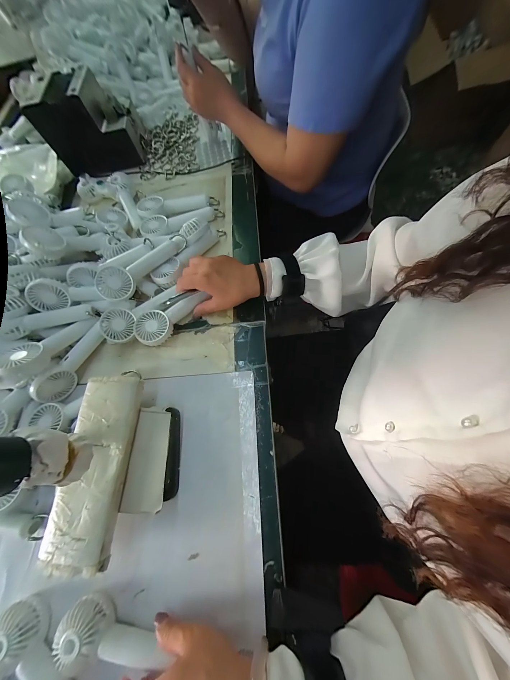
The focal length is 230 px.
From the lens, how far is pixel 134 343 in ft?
1.305

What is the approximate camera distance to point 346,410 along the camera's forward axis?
1.109ft

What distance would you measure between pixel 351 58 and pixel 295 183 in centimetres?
17.6

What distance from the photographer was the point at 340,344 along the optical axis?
529 millimetres

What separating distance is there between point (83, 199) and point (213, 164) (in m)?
0.313

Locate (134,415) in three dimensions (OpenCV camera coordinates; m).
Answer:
(-0.162, 0.102, 0.315)

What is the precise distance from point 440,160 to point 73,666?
219.1 centimetres

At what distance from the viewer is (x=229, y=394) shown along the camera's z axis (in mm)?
354

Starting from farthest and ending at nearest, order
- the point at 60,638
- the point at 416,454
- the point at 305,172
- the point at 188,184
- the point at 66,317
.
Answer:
the point at 188,184
the point at 305,172
the point at 66,317
the point at 60,638
the point at 416,454

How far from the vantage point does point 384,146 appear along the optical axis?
0.520 metres

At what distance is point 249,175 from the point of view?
1.707 ft

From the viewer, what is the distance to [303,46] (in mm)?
334

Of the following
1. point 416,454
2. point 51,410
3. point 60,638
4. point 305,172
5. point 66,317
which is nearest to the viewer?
point 416,454

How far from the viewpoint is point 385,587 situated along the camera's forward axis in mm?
360

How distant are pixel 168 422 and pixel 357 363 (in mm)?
290

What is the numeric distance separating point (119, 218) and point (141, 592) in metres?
0.606

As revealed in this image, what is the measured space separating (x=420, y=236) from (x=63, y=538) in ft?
1.732

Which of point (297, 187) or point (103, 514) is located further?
point (297, 187)

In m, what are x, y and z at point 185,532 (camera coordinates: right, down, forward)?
(-0.088, 0.243, 0.295)

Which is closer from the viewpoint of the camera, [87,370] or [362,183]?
[87,370]

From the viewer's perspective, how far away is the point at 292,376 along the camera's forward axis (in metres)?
0.552

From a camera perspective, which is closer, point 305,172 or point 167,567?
point 167,567

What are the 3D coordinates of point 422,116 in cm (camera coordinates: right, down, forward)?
(83.3, -110.9, 116.4)
